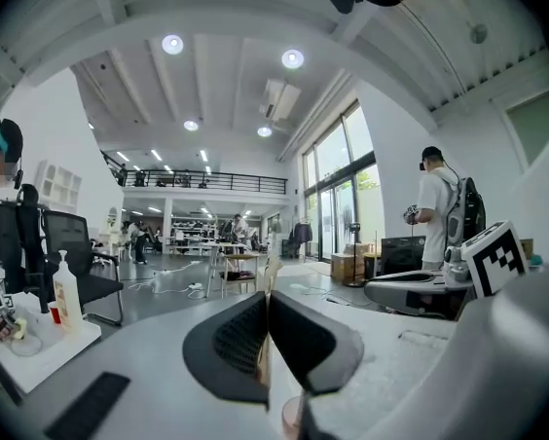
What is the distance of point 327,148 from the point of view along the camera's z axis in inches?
171.49

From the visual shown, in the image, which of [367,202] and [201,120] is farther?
[201,120]

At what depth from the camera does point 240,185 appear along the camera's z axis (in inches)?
232.63

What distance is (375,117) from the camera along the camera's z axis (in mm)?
2263

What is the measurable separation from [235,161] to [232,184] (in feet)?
3.54

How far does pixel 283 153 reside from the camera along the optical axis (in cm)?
585.3

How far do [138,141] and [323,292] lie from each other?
8.40 metres

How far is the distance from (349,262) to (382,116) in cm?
289.8

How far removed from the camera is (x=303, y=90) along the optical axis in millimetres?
3641

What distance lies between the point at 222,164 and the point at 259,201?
7.508ft

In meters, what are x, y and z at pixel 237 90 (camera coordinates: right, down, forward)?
(-1.178, -4.337, 3.841)

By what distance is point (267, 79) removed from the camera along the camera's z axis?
139.06 inches

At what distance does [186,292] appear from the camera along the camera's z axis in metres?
1.83

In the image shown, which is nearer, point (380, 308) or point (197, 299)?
point (380, 308)

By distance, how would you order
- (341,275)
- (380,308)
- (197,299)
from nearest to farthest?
(380,308), (197,299), (341,275)

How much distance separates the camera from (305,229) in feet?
16.06

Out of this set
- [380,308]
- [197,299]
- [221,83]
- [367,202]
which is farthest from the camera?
[221,83]

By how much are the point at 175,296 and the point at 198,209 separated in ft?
17.06

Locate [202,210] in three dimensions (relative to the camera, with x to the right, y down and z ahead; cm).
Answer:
(-318.8, -40.6, 614.3)

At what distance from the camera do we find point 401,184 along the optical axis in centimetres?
197.6

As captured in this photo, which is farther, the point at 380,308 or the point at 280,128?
the point at 280,128

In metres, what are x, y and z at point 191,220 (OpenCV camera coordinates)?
(-3.411, 0.031, 5.538)

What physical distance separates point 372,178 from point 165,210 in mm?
6647
